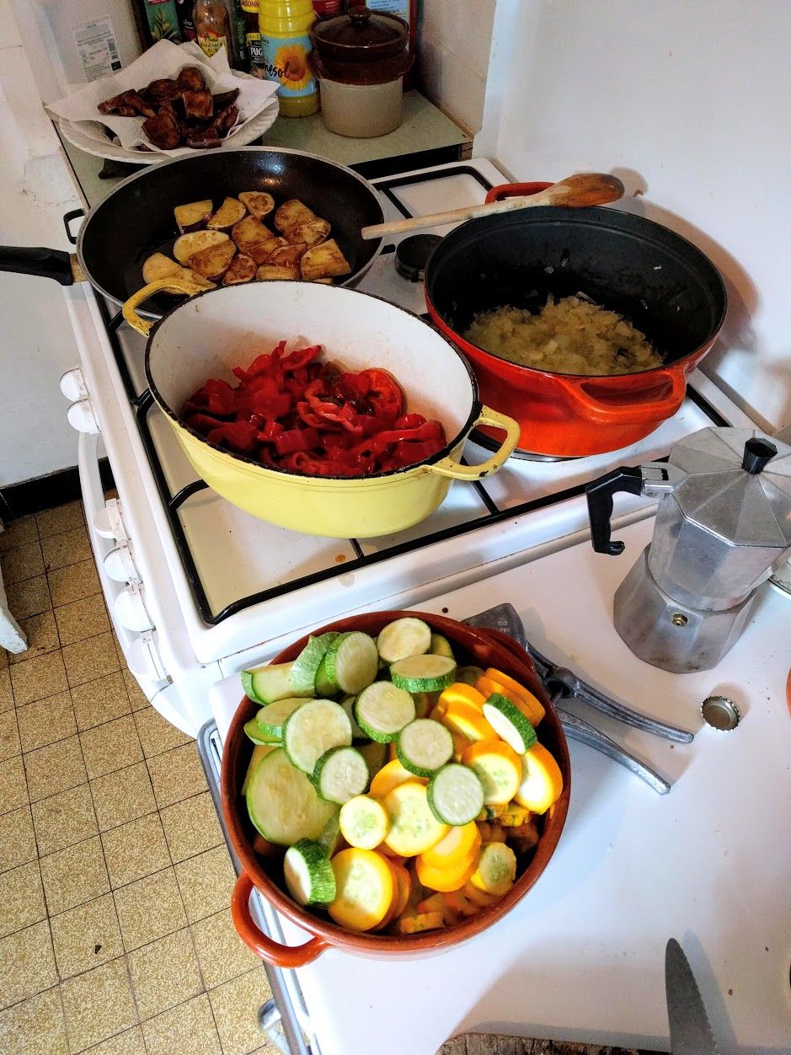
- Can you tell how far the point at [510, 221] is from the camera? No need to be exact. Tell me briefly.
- From the viewpoint of this photo, the point at [510, 221] is 90 cm away.
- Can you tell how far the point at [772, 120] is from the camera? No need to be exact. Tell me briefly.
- From the viewpoint of this photo, the point at [772, 120] is 78 cm away.
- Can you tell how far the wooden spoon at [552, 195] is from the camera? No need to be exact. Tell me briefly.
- From the viewpoint of this photo, the wooden spoon at [552, 195] is 89 cm away.
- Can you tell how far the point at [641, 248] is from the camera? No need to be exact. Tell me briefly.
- From the viewpoint of this photo, the point at [641, 248] is 88 cm away.
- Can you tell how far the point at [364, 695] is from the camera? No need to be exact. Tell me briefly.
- From the viewpoint of this photo, the point at [364, 695] is 61 cm away.
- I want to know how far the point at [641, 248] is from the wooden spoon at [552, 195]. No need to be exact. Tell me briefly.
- The distance separating the point at [641, 248] and the wooden spoon at [552, 195] is roughly 10 cm.
